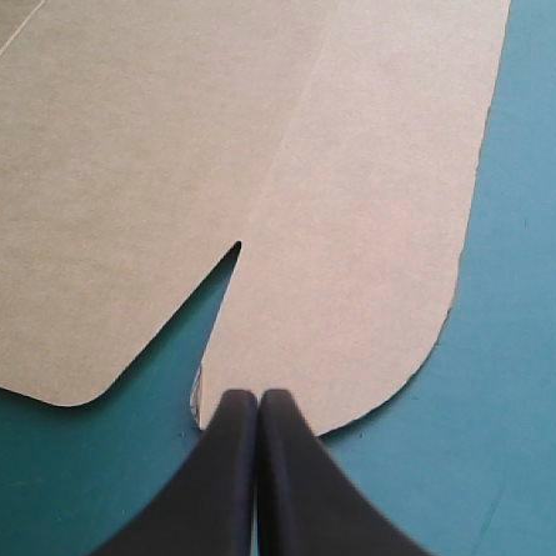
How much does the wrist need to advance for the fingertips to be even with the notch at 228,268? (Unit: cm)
16.7 centimetres.

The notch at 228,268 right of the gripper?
No.

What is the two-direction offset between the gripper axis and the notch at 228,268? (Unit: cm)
Left by 1.2 centimetres and down by 2.7 centimetres.

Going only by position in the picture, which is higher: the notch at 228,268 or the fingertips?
The notch at 228,268.

